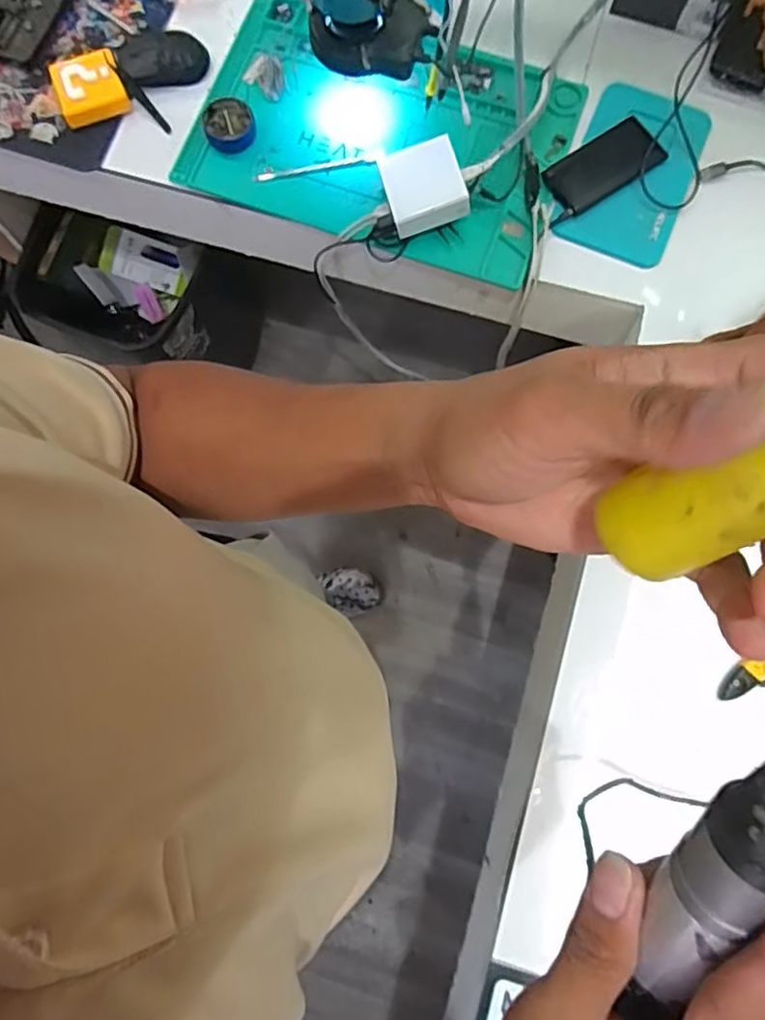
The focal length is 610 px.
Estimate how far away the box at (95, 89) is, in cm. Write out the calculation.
Opposite edges: (55, 99), (121, 79)
Physical span ≈ 8.6 cm
Apparent span = √((121 − 55)² + (99 − 79)²) = 69 px
Distance = focal length × physical span / apparent span = 610 × 8.6 / 69 = 76.0 cm
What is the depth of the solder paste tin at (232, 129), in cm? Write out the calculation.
Opposite edges: (229, 97), (229, 155)
Physical span ≈ 7.1 cm
Apparent span = 155 − 97 = 58 px
Distance = focal length × physical span / apparent span = 610 × 7.1 / 58 = 74.7 cm
